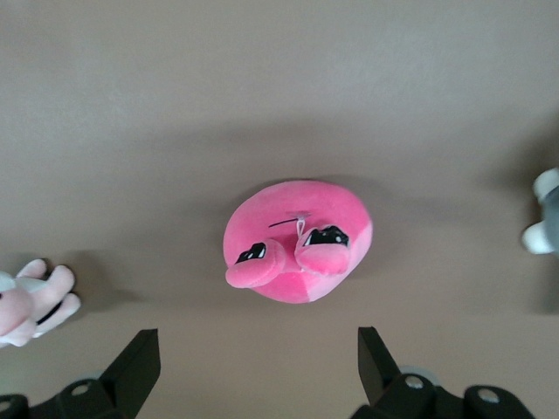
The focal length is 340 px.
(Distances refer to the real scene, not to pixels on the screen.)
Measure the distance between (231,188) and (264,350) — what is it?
28.6 centimetres

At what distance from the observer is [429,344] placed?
52.5cm

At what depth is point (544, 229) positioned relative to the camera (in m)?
0.42

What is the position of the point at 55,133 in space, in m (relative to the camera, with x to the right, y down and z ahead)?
(-0.348, -0.120, 0.515)

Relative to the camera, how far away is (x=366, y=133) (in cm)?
44.6

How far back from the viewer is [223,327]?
0.58 m

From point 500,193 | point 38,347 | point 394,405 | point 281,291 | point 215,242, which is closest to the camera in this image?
point 394,405

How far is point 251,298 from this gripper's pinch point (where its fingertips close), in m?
0.40

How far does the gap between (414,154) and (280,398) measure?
476 mm

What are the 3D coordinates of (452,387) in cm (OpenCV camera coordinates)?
(27.7, 28.6, 54.2)

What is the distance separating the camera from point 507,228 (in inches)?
17.87

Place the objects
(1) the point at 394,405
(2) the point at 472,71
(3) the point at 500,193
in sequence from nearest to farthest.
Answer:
(1) the point at 394,405 < (2) the point at 472,71 < (3) the point at 500,193

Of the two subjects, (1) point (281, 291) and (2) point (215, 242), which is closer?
(1) point (281, 291)

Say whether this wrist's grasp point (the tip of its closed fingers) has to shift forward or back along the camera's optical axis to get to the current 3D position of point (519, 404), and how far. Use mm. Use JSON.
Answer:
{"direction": "back", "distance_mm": 72}

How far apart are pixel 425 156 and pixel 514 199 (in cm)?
13.0

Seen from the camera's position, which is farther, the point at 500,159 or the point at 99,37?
the point at 99,37

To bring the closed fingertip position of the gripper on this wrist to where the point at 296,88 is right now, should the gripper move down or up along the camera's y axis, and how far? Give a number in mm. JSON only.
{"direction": "up", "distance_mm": 220}

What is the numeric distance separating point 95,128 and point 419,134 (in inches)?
18.21

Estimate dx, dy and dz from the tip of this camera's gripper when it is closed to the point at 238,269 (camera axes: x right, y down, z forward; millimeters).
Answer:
(-29, -5, 151)

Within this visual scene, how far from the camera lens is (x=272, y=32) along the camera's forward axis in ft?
1.40

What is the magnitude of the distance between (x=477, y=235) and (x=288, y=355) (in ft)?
1.16

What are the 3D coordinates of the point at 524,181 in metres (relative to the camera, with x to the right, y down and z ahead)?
(0.314, -0.039, 0.433)

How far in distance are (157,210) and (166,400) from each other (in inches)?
15.28

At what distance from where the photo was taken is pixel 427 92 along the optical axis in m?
0.42

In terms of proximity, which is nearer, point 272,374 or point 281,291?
point 281,291

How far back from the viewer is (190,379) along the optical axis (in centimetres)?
62.4

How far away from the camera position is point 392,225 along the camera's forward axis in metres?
0.48
